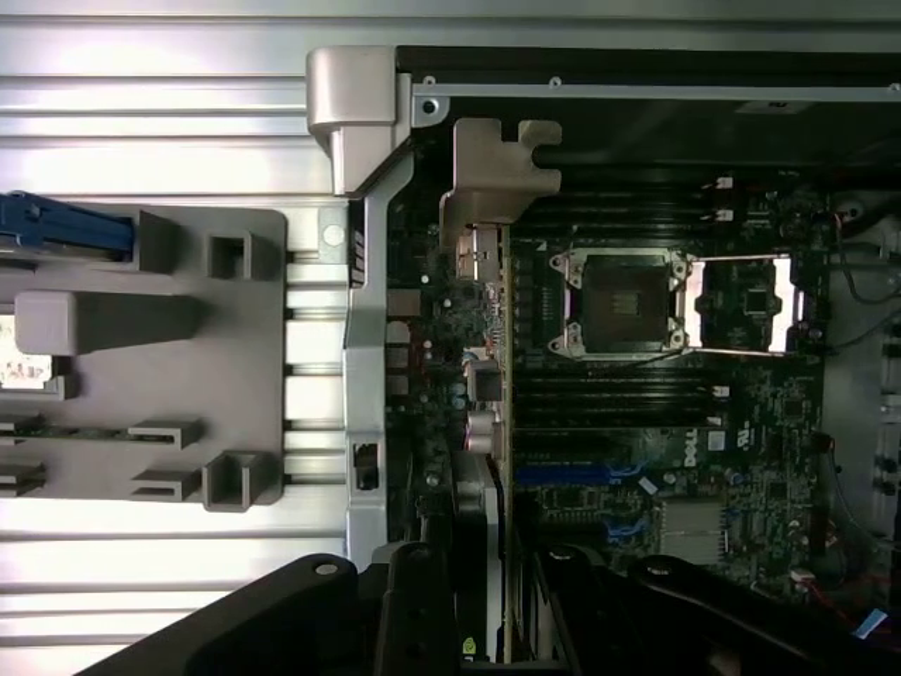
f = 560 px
<question>With the camera looking straight north, which compass direction, east or west, leads from the silvery-tan bracket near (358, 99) toward the cpu socket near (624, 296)?</question>
<answer>east</answer>
<question>With focus locked on the cpu socket, does the silvery-tan bracket sit in front of the focus or behind the focus?</question>
<answer>in front of the focus</answer>
<question>If the rule is 'grab the cpu socket unless it is closer to the camera than the silvery-tan bracket', should the cpu socket be grabbed?</question>
<answer>yes</answer>
<question>Sorting detections by x descending, would the cpu socket come before or after an object sitting exactly at the image centre?</question>
<answer>before</answer>
